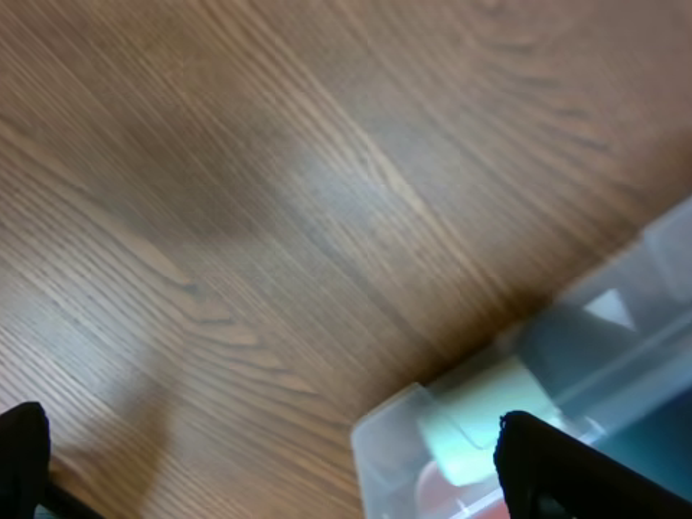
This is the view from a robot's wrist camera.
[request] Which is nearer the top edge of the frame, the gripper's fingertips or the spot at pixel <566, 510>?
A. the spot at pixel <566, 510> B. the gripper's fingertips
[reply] B
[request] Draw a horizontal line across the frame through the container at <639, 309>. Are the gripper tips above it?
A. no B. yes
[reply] A
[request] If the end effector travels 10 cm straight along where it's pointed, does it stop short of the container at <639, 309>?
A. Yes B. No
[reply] A
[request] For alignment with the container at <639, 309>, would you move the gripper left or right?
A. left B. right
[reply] B
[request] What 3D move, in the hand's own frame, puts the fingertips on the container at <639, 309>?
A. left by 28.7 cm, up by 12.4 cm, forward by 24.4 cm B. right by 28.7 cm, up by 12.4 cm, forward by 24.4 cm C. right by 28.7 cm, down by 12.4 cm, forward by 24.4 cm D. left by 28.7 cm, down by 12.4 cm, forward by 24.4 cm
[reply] C
